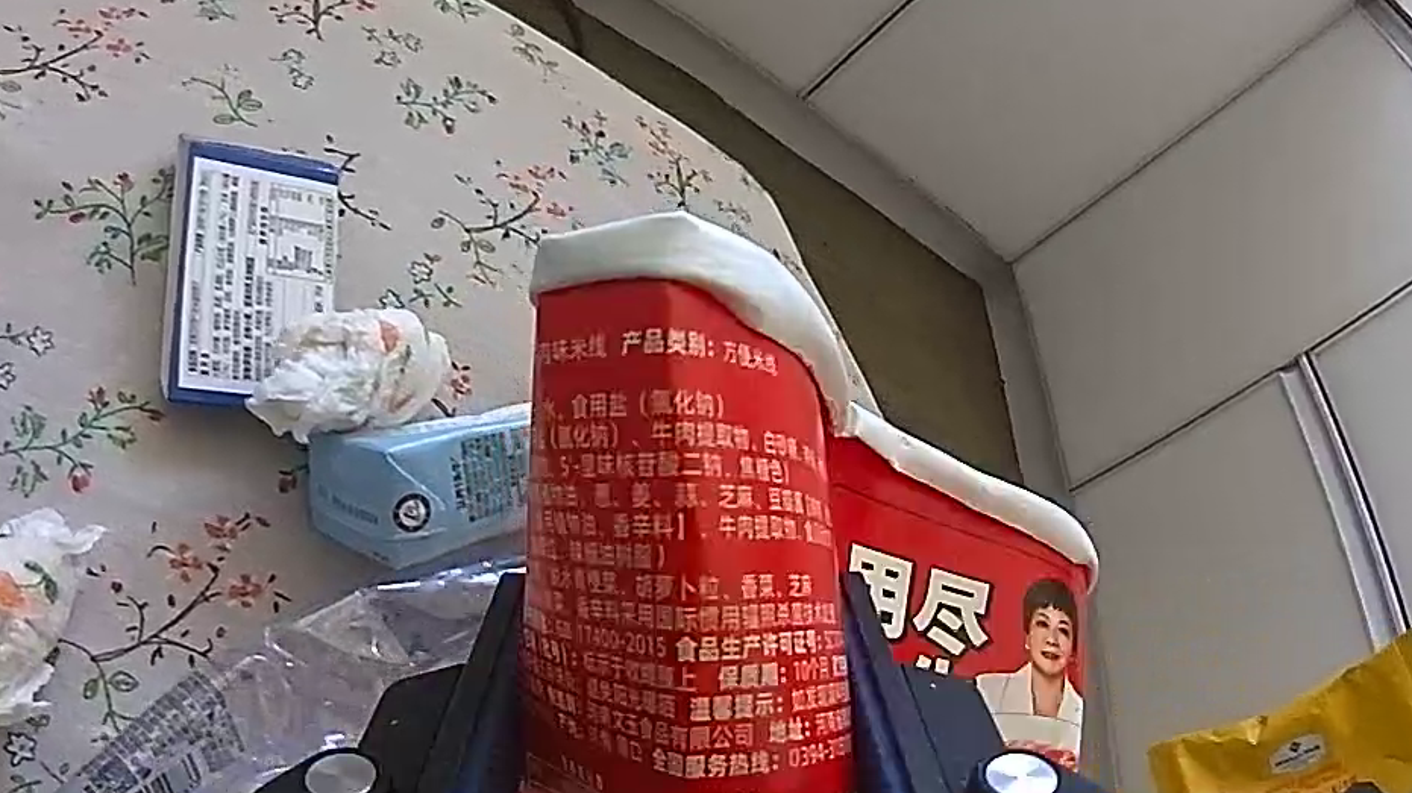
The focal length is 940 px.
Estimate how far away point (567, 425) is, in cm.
9.7
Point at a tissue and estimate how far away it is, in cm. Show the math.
Location: (346, 370)
Edge pixels: (335, 311), (357, 428)
Apparent size = √((357 − 335)² + (428 − 311)²) = 119 px
True size ≈ 3.4 cm
Distance from the camera = focal length × true size ÷ apparent size = 940 × 3.4 ÷ 119 = 26.9 cm
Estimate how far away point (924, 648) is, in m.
0.146
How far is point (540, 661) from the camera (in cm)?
9.7
